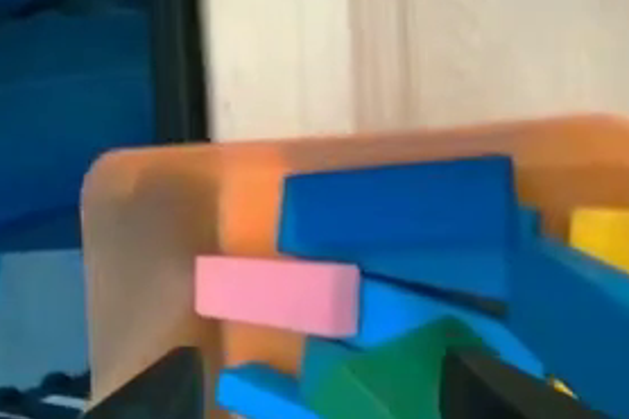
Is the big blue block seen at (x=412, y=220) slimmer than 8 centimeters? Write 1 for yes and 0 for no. 1
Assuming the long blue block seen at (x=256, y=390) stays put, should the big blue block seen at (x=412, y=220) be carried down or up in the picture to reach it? Down
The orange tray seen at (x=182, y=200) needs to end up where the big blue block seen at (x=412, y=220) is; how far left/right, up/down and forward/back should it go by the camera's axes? Right by 7.7 centimeters, then down by 1.0 centimeters, then back by 5.5 centimeters
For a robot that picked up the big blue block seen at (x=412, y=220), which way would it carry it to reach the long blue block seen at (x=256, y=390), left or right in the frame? Left
